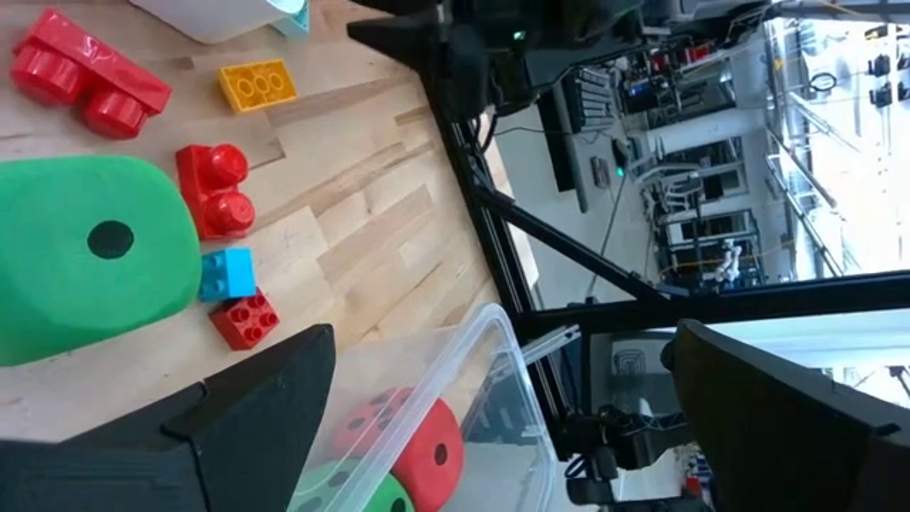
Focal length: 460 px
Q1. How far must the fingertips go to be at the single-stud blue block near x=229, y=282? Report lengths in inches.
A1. Approximately 9.4 in.

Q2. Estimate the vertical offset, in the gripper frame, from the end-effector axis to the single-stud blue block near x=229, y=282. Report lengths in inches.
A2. Down by 2.2 in.

